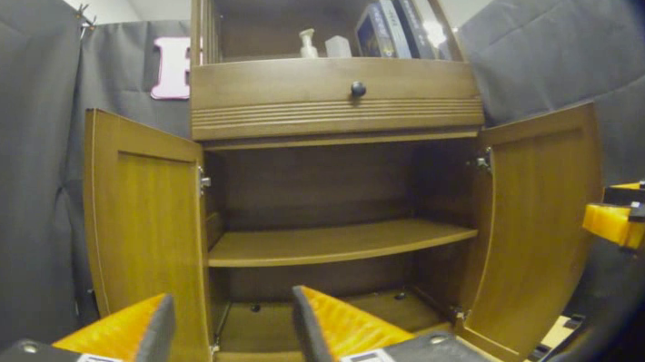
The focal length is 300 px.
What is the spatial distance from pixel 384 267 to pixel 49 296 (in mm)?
1117

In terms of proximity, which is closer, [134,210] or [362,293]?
[134,210]

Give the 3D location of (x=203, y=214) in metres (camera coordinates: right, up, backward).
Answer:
(-0.203, -0.070, -0.471)

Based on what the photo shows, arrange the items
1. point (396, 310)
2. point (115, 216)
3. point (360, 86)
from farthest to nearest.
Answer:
point (396, 310)
point (360, 86)
point (115, 216)

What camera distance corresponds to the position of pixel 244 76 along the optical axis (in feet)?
1.565

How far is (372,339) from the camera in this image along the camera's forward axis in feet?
0.335

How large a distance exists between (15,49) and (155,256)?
101.6 centimetres

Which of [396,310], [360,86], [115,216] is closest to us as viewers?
[115,216]

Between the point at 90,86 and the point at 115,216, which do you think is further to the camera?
the point at 90,86

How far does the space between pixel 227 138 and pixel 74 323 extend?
3.289ft

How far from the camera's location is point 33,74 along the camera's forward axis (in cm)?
56.6

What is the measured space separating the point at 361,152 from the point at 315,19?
0.547 meters

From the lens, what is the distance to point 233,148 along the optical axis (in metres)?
0.473

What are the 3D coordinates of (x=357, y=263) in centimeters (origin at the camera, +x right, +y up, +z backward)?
(12.4, -29.3, -89.0)

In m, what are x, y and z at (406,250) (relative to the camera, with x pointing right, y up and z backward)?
(0.173, -0.155, -0.548)

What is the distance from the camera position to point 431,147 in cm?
78.5

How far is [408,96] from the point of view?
1.724 ft

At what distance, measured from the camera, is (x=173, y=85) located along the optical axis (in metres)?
0.999

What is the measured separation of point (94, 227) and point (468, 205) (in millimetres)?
676

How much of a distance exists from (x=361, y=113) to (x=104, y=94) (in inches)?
41.32

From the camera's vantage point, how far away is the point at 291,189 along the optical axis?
827mm

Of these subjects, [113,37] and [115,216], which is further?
[113,37]

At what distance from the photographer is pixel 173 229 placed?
34.4cm
